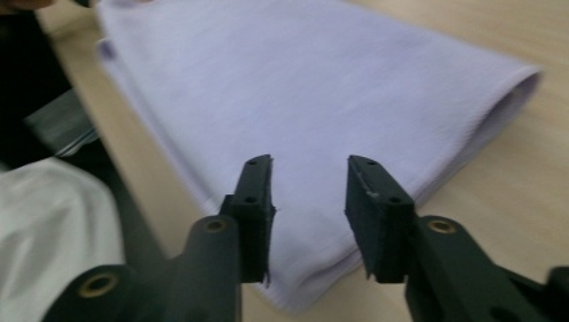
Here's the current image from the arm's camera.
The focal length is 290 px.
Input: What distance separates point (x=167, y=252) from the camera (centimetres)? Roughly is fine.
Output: 18
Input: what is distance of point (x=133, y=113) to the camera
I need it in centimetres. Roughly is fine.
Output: 26
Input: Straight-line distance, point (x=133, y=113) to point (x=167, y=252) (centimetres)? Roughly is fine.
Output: 14
